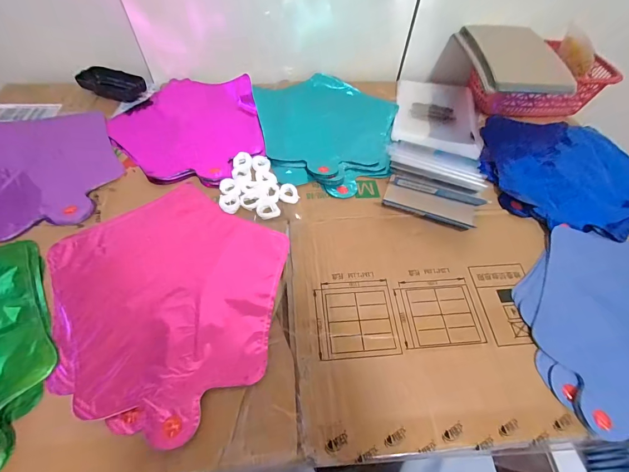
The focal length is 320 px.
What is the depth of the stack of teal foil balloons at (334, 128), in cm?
50.6
